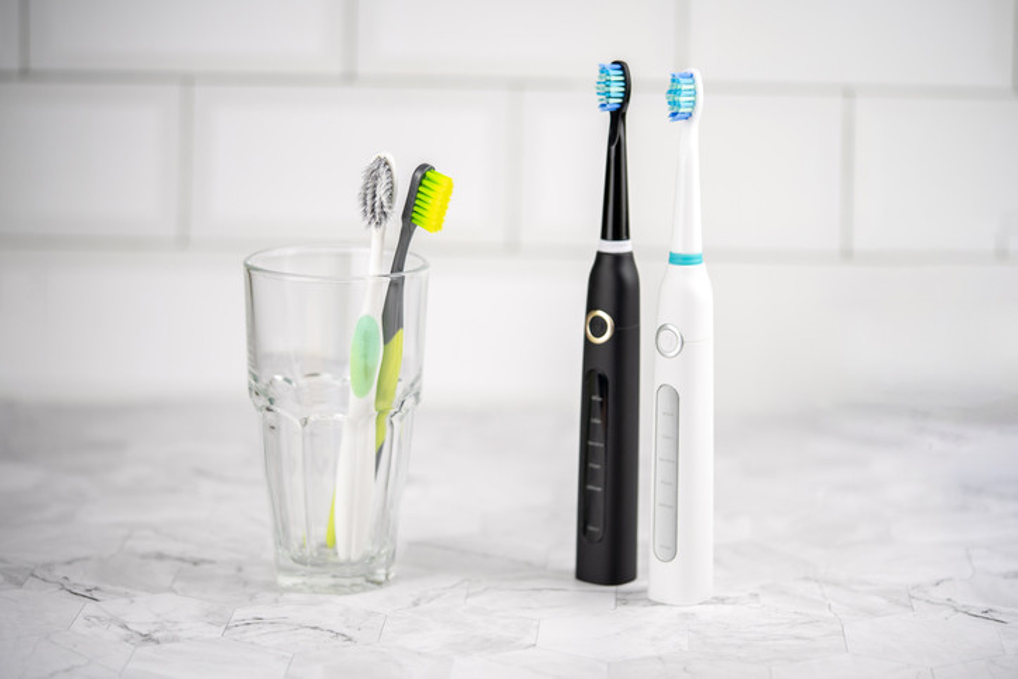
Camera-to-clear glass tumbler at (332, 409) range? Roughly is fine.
0.88 m
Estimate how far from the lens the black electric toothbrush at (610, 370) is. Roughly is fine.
0.88 m
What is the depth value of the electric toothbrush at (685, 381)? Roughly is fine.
0.86 m
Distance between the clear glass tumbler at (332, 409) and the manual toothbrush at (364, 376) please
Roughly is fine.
0.03 m
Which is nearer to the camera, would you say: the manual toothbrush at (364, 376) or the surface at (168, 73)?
the manual toothbrush at (364, 376)
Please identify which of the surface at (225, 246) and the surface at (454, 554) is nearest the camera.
the surface at (454, 554)
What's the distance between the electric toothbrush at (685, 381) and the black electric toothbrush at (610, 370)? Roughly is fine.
0.04 m
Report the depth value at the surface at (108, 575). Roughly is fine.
0.91 m
